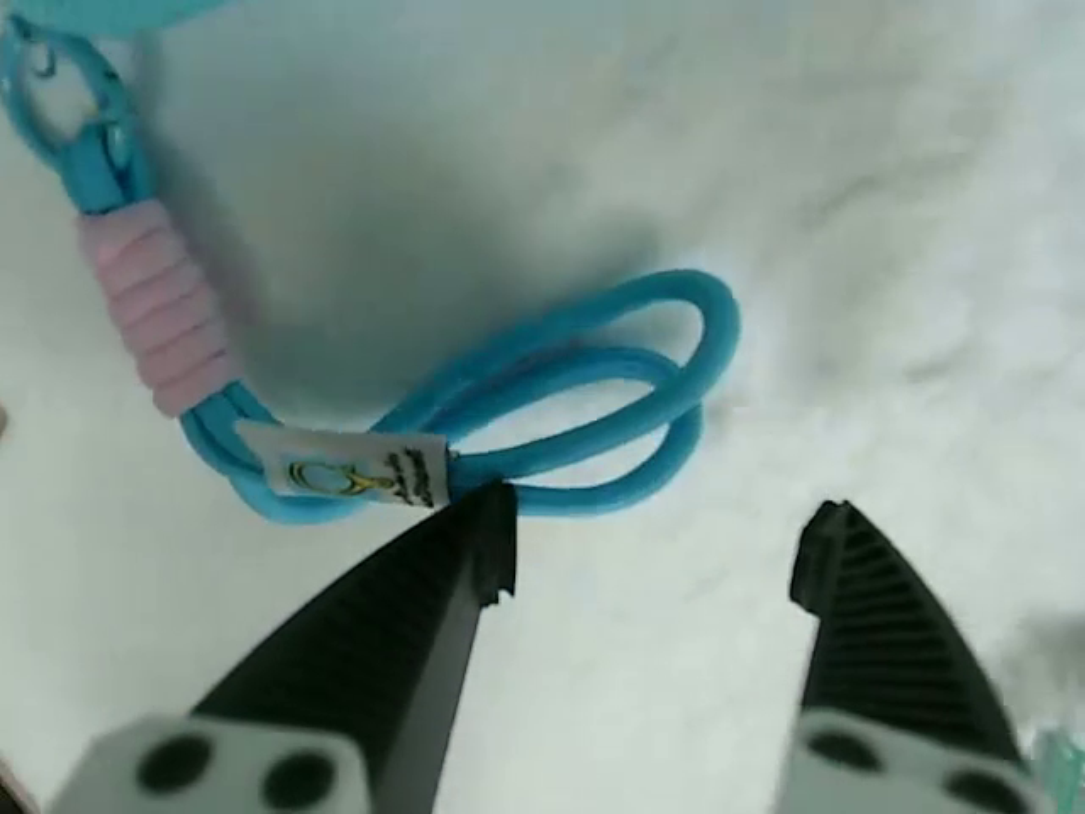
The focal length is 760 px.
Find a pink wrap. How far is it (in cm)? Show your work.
Pixel: (155, 312)
Edges: (116, 213), (207, 395)
Size in the image = √((207 - 116)² + (395 - 213)²) = 203 px
Physical size ≈ 3.2 cm
Distance from the camera = focal length × physical size / size in the image = 760 × 3.2 / 203 = 12.0 cm
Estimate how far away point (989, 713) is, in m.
0.084
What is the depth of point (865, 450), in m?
0.140
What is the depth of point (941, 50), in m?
0.116
